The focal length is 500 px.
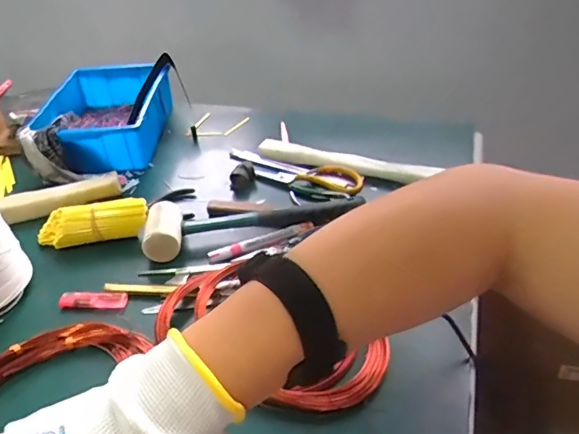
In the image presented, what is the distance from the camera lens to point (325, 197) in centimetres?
73.3

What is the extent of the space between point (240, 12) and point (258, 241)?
3.862 feet

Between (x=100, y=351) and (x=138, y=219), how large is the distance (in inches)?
8.11

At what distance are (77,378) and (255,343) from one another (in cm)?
31.1

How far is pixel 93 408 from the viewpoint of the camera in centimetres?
22.8

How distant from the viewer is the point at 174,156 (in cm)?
85.0

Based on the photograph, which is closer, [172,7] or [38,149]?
[38,149]

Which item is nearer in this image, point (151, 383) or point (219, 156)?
point (151, 383)

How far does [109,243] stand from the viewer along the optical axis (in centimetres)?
65.5

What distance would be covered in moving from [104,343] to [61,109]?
57.2 cm

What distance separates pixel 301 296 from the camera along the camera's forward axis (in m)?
0.257

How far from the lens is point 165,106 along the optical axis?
3.143 feet

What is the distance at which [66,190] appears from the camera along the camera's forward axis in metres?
0.705

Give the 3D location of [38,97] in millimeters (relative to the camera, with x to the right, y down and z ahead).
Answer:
(-566, -271, 1074)

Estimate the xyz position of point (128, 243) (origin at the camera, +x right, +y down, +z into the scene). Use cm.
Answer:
(-21.7, 3.6, 65.2)

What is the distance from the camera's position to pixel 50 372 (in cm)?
47.2

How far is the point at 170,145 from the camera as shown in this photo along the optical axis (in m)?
0.896

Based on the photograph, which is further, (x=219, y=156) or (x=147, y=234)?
(x=219, y=156)

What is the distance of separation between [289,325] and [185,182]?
1.880 ft

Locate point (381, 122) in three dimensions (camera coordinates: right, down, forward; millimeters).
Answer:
(172, -180, 967)

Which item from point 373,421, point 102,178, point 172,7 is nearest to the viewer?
point 373,421

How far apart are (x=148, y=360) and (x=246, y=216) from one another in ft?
1.344

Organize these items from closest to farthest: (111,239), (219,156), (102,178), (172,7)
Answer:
(111,239)
(102,178)
(219,156)
(172,7)
